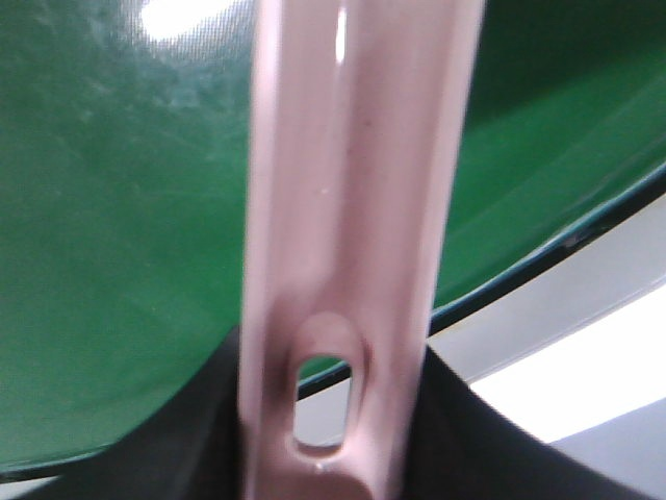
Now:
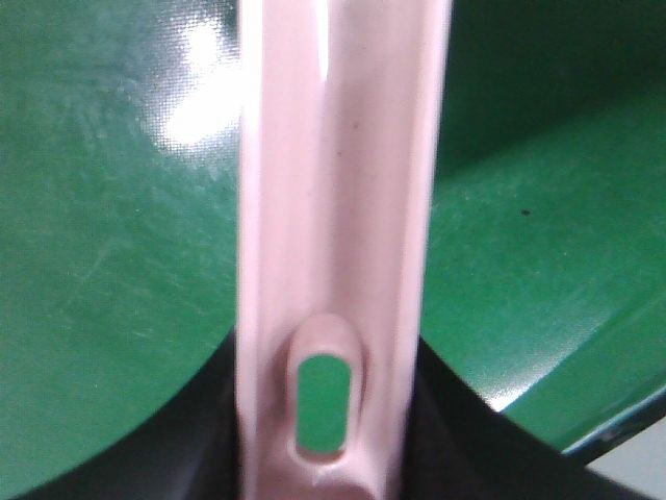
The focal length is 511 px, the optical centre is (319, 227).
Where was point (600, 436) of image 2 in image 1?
[567, 244]
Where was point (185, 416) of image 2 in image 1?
on the gripper
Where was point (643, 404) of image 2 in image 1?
[624, 199]
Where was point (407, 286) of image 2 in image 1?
moved
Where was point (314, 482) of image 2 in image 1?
moved
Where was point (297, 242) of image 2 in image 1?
moved
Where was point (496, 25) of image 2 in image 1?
out of view
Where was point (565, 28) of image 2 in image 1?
out of view
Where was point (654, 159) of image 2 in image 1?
out of view
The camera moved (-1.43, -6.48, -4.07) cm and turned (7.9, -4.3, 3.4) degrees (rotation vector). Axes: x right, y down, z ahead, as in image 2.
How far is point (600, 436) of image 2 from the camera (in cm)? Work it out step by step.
Match in image 1: (567, 244)
Lens distortion: small
Without the rotation = (567, 244) rotated by (-7.9, 4.3, -3.4) degrees = (623, 301)
Shift in y = 301 - 436 = -135 px
Pixels from centre = 301 - 227 = 74 px
Depth = (focal length * move down - pixels from centre * move ahead) / shift = (511 * (-6.48) - 74 * (-4.07)) / (-135) = (-3311.28 - (-301.18)) / (-135) = -3010.1 / (-135) = 22.3 cm
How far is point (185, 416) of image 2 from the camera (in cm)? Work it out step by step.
Match in image 1: it moves with the camera, so can't triangulate
Estimated depth: about 7.7 cm
